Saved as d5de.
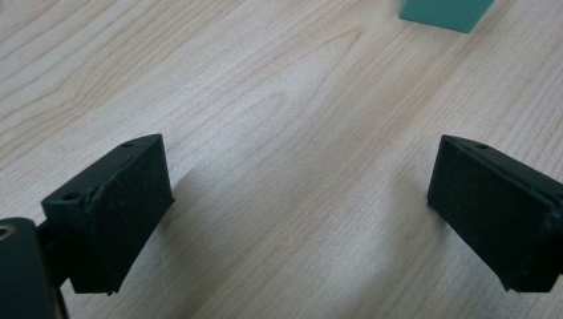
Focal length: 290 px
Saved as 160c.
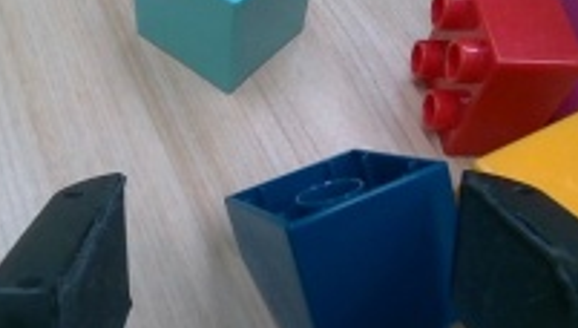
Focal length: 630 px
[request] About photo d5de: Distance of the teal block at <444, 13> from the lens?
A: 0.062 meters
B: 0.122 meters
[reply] B
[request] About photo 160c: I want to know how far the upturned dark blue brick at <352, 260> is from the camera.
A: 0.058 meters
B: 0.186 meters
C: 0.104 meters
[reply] C
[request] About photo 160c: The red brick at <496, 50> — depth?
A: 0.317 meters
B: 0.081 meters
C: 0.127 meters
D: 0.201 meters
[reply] C
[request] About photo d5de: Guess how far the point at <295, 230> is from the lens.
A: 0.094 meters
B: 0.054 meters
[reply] A
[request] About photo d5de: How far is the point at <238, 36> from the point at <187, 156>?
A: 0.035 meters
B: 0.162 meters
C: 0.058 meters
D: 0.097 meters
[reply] C
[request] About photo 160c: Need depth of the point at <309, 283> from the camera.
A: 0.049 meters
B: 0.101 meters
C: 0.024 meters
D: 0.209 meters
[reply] B
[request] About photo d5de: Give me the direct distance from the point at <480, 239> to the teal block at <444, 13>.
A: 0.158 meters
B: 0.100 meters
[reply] B
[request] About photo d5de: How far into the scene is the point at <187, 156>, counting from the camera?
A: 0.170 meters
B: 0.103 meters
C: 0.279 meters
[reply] B
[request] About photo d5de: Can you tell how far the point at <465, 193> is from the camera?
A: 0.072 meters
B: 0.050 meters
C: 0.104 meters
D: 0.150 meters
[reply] A
